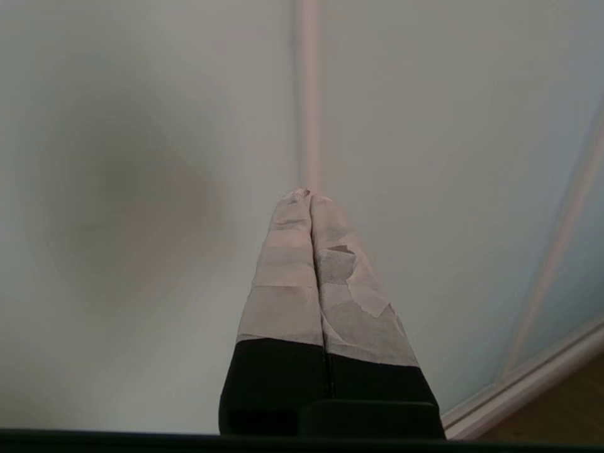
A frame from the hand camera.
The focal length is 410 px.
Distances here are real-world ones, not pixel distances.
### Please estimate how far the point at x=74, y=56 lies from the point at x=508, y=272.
I get 74.0 cm.

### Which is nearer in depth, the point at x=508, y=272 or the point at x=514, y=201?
The point at x=514, y=201, by the look of it.

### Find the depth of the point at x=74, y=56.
About 25.1 cm.

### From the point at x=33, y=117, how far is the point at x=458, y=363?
Approximately 82.9 cm.

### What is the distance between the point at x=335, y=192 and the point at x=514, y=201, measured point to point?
Best guess: 35.4 cm.

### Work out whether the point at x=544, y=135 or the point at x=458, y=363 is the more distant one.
The more distant is the point at x=458, y=363.

